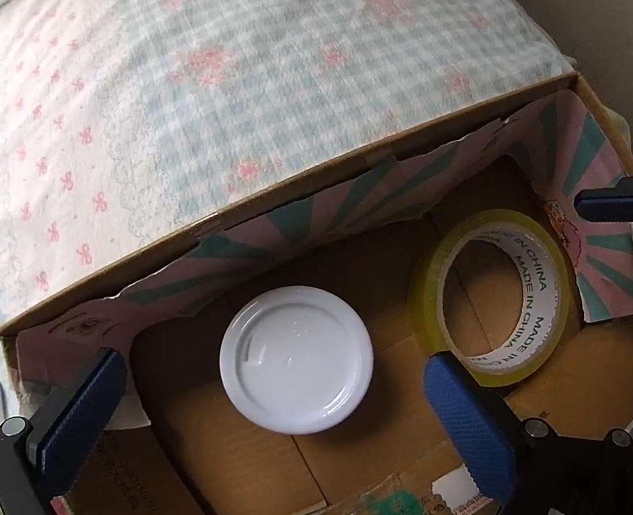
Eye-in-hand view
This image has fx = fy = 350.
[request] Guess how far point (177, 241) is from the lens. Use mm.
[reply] Measured from the camera, point (177, 241) is 117 mm away.
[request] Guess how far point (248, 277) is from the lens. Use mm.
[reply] Measured from the camera, point (248, 277) is 193 mm away.
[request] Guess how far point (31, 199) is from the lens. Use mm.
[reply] Measured from the camera, point (31, 199) is 213 mm away.
